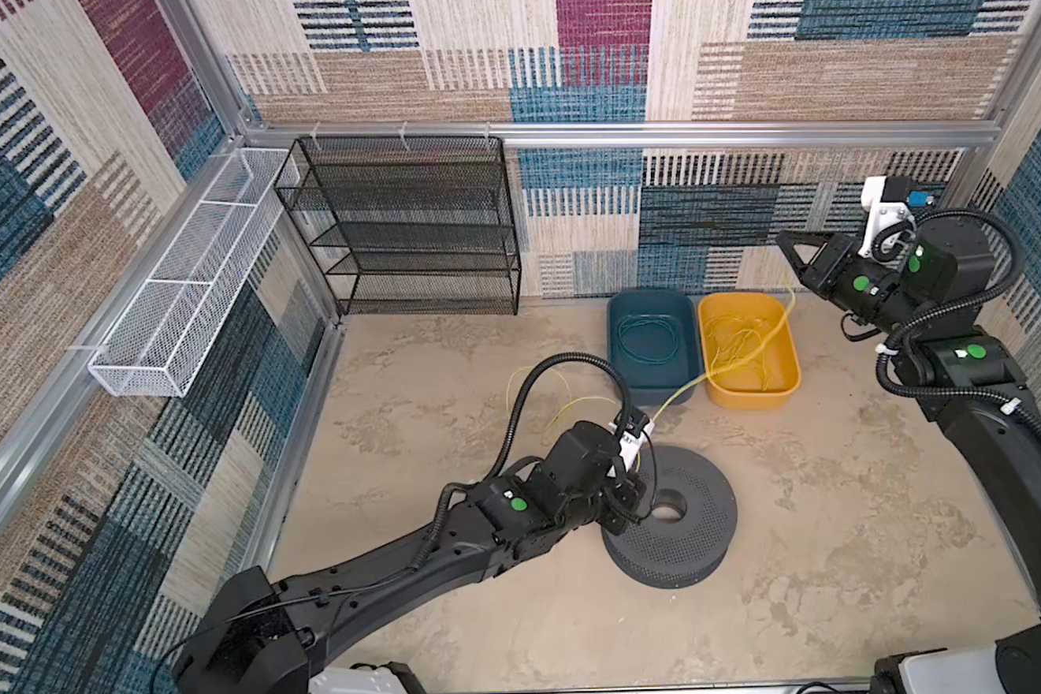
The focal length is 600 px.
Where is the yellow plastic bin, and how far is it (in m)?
(749, 343), 1.131 m
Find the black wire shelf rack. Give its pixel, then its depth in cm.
(390, 224), 112.2 cm
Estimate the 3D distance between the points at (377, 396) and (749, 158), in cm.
79.1
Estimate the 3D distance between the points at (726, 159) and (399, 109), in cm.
55.1
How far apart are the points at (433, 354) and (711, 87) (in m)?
0.685
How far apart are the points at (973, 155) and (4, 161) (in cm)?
129.2
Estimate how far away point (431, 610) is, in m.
0.847
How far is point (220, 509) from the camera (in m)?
0.885
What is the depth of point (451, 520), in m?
0.538
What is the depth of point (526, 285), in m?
1.245
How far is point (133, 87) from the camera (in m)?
0.749
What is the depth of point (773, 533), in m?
0.914
